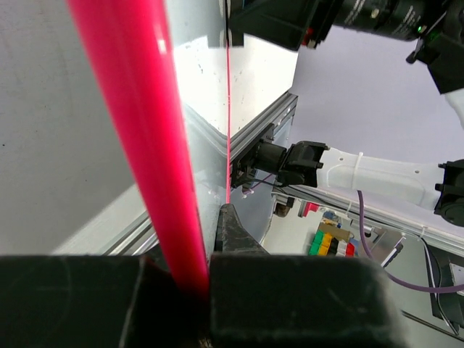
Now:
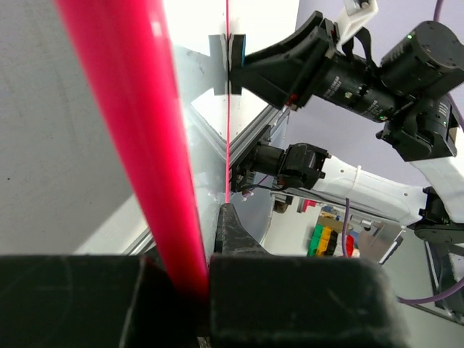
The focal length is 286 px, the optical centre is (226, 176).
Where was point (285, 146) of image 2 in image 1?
[288, 146]
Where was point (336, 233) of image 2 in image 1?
[336, 240]
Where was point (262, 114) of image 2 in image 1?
[265, 112]
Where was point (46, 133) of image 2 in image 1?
[44, 103]
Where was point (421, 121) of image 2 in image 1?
moved
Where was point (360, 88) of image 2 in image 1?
moved
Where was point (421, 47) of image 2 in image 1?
moved
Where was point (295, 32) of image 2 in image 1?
hidden
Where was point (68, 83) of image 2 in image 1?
[69, 55]
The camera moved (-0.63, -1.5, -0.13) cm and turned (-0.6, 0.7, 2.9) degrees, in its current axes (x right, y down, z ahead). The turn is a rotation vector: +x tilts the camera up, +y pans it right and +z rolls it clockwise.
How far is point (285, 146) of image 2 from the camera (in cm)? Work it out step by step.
Match in image 1: (288, 146)
Lens distortion: small
Without the rotation = (288, 146) rotated by (0.6, -0.7, -2.9) degrees = (283, 140)
Disparity in y = 140 - 146 = -6 px, too small to triangulate
Estimated depth ≈ 92.2 cm
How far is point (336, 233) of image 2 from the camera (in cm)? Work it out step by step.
Match in image 1: (336, 240)
Lens distortion: small
Without the rotation = (336, 240) rotated by (0.6, -0.7, -2.9) degrees = (335, 231)
Disparity in y = 231 - 233 = -2 px, too small to triangulate
Estimated depth ≈ 310.6 cm
